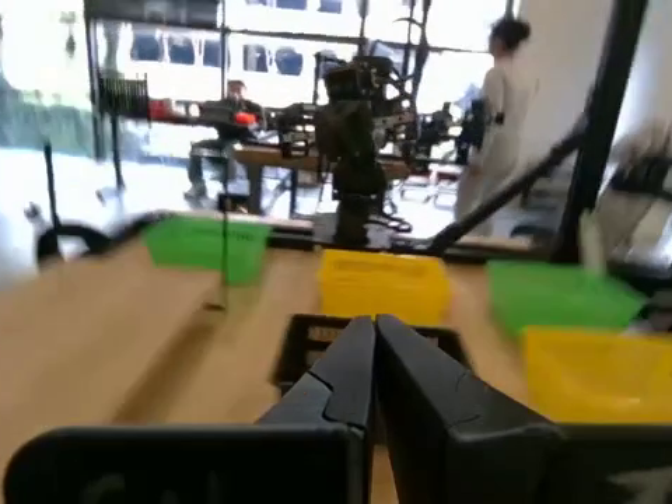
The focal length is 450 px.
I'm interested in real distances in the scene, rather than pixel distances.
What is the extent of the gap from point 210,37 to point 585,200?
3360mm

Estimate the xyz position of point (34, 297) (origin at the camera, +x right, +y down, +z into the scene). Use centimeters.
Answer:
(-29.2, 4.4, 43.1)

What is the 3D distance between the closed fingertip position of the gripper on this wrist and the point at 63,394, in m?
0.286

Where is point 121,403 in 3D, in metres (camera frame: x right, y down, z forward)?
(-0.145, 0.103, 0.302)

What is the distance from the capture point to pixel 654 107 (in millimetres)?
3093

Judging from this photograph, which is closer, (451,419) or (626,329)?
(451,419)

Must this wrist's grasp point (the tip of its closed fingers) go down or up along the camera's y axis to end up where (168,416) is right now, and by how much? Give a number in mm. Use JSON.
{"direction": "down", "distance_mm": 112}

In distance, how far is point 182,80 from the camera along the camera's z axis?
3.545 m

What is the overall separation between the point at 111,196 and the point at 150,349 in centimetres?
387.7

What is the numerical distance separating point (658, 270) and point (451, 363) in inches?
37.42

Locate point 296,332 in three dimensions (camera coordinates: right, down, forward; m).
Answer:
(-0.037, 0.074, 0.414)

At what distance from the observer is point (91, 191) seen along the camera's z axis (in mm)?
3850

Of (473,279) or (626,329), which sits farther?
(473,279)

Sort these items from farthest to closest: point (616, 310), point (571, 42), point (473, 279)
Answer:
point (571, 42) > point (473, 279) > point (616, 310)

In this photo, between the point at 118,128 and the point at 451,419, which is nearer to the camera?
the point at 451,419

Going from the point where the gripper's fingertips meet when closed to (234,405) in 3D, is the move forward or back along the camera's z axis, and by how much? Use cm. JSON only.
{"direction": "forward", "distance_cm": 27.0}

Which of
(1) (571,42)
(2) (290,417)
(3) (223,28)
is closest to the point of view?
(2) (290,417)

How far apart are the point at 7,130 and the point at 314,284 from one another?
4323 mm

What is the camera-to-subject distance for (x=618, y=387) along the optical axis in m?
0.465

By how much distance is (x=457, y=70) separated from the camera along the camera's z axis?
9.845 ft

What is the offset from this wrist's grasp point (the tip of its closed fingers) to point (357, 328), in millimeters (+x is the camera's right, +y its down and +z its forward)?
(-4, -4, -12)

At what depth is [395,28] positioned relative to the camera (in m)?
3.011

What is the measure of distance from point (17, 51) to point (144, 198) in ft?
4.951

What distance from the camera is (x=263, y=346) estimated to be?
471 millimetres

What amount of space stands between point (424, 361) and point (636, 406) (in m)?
0.473

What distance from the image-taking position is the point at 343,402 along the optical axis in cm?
6.4

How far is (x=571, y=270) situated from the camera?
2.134 ft
